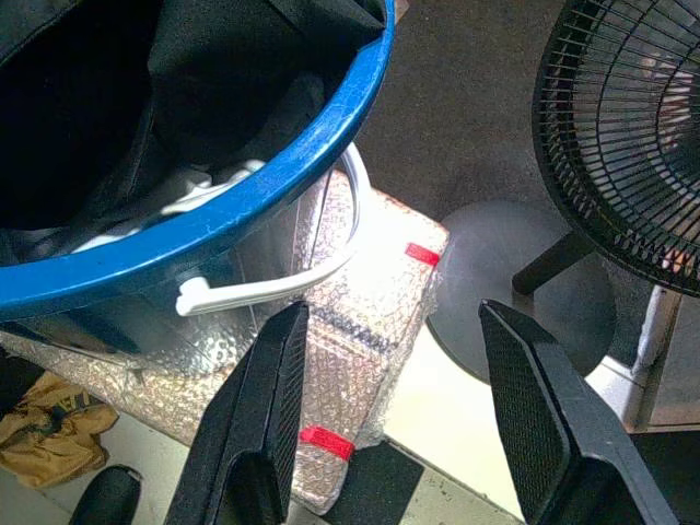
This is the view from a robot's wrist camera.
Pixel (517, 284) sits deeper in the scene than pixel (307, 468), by 29 centimeters.
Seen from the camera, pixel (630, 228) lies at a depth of 38 centimeters.
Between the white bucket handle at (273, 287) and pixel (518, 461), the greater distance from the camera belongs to the white bucket handle at (273, 287).
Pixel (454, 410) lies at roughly 63 centimeters from the camera.
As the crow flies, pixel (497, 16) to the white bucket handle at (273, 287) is 97 centimeters.
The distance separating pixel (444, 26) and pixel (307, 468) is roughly 86 centimeters.
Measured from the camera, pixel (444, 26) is 90 centimeters away.
